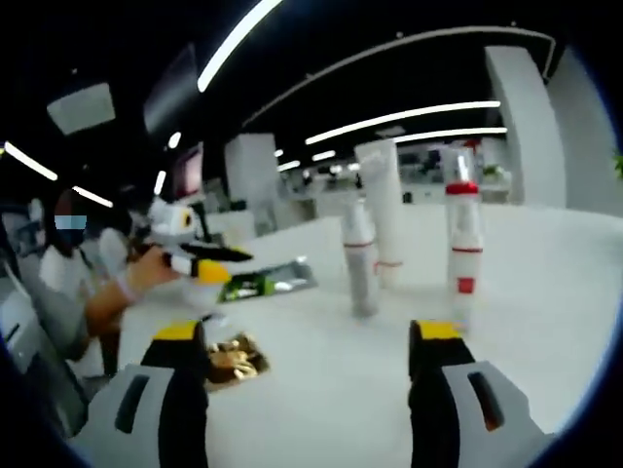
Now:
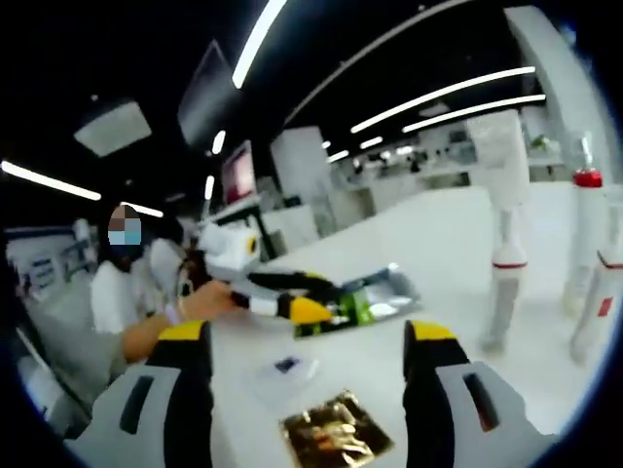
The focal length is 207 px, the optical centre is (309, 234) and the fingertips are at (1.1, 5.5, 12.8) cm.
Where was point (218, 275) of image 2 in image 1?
[155, 240]
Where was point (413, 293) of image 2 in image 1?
[310, 277]
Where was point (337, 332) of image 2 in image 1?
[247, 300]
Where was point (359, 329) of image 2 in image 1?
[264, 298]
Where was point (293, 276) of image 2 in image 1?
[219, 250]
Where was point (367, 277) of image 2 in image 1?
[279, 265]
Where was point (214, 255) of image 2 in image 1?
[156, 224]
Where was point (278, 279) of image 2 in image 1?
[206, 251]
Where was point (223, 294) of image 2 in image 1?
[158, 257]
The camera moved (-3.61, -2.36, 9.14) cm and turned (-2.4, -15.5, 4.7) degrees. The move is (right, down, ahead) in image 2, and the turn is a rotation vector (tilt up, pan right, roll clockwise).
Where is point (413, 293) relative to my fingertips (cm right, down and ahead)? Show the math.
Match in image 1: (310, 277)
Lens distortion: too large to triangulate
Depth ~ 23.6 cm
Right of the camera ~ 13.5 cm
Down from the camera ~ 7.7 cm
From the fingertips = (right, down, depth) - fingertips = (13.5, 7.7, 23.6) - (1.1, 5.5, 12.8) = (12.4, 2.2, 10.8) cm
Between the fingers? no
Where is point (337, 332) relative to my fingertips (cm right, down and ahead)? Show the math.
Match in image 1: (247, 300)
Lens distortion: too large to triangulate
Depth ~ 21.9 cm
Right of the camera ~ 3.3 cm
Down from the camera ~ 11.4 cm
From the fingertips = (right, down, depth) - fingertips = (3.3, 11.4, 21.9) - (1.1, 5.5, 12.8) = (2.2, 5.9, 9.1) cm
Between the fingers? no
